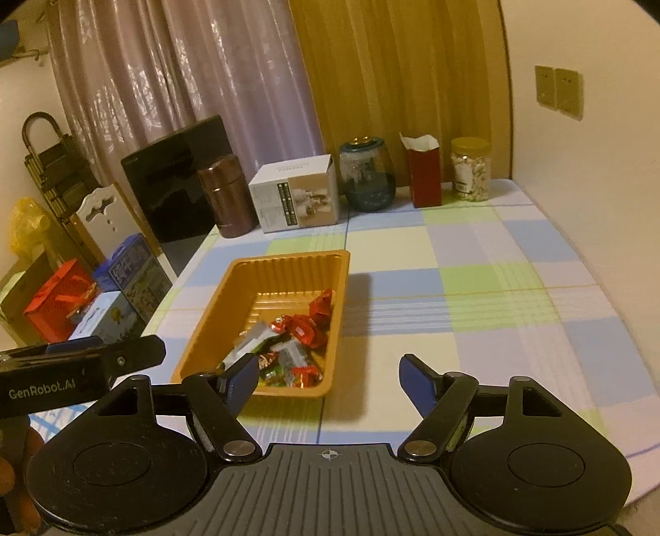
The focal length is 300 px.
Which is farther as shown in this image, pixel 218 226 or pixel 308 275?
pixel 218 226

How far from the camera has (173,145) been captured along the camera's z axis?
32.04 inches

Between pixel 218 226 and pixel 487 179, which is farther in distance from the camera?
pixel 218 226

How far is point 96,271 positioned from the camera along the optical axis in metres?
0.84

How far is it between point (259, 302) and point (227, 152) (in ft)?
2.62

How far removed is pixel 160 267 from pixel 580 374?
1.26 meters

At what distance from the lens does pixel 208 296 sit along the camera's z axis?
59.3cm

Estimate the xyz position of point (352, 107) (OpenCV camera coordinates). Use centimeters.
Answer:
(5.9, -43.7, 66.7)

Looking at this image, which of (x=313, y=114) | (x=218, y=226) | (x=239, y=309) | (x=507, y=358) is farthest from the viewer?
(x=313, y=114)

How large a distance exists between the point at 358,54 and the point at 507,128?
427mm

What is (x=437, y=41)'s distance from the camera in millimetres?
523

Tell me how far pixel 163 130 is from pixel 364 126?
4.726 feet

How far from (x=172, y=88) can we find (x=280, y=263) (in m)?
1.53

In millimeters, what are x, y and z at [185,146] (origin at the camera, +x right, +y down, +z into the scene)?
(-446, -433, 818)

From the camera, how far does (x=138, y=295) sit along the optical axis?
93.1 centimetres

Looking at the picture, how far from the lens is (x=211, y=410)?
0.07m

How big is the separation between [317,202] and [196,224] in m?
0.56

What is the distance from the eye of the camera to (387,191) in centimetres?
68.6

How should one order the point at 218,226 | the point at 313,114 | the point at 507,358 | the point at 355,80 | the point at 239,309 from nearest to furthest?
1. the point at 507,358
2. the point at 239,309
3. the point at 355,80
4. the point at 218,226
5. the point at 313,114

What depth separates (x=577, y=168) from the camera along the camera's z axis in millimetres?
399

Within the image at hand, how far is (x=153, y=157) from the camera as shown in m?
0.85

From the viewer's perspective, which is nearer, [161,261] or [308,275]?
[308,275]

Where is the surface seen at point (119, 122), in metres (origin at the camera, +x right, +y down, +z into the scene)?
(-1.342, -1.053, 1.440)
